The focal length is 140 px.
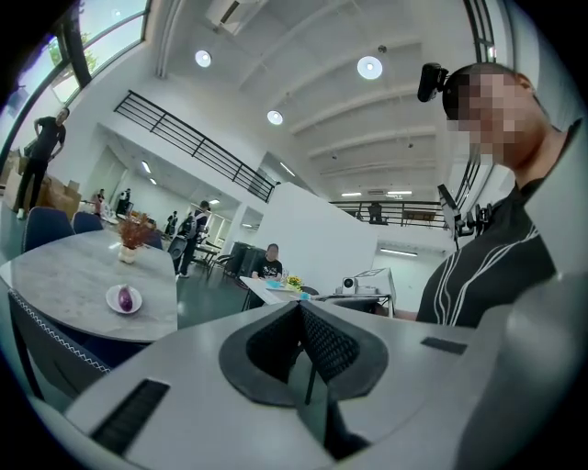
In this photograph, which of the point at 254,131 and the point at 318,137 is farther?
the point at 318,137

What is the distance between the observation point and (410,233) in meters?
3.821

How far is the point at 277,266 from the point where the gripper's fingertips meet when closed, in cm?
221.6

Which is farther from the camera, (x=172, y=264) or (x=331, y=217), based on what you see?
(x=331, y=217)

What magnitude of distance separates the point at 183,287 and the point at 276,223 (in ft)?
10.480

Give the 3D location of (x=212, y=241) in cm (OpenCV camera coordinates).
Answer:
(-323.7, 28.0, 489.7)

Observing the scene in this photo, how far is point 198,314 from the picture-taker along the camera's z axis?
153.8cm

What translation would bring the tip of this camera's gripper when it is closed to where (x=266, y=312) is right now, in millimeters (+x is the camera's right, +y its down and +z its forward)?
(-28, 0, -24)

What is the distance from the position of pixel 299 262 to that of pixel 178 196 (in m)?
5.606

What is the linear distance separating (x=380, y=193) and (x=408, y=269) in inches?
170.61

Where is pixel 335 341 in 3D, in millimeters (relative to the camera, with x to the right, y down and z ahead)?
(22, 61, 66)

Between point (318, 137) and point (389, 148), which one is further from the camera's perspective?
point (318, 137)

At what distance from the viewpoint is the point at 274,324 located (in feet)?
0.252

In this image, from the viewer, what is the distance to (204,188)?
419.3cm

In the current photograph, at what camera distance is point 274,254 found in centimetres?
221.6

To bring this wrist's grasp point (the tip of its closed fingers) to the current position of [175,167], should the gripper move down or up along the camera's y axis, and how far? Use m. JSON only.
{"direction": "up", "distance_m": 2.104}

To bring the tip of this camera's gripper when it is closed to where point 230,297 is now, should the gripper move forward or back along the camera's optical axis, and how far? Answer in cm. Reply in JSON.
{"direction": "forward", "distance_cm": 240.0}

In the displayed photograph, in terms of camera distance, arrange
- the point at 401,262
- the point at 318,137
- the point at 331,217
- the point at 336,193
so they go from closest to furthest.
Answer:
the point at 331,217, the point at 401,262, the point at 318,137, the point at 336,193

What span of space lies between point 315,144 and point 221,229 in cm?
563.8

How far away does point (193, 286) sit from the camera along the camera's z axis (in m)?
2.271

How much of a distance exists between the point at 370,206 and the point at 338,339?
534.3 cm

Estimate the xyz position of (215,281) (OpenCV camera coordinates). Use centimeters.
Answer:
(-204.3, 118.2, 312.3)

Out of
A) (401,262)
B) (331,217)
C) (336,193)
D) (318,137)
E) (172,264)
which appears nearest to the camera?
(172,264)

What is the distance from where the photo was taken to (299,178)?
6.719 metres

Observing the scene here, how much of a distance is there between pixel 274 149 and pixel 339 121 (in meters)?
2.920

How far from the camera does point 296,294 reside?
1.386 m

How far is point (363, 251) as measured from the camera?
104.26 inches
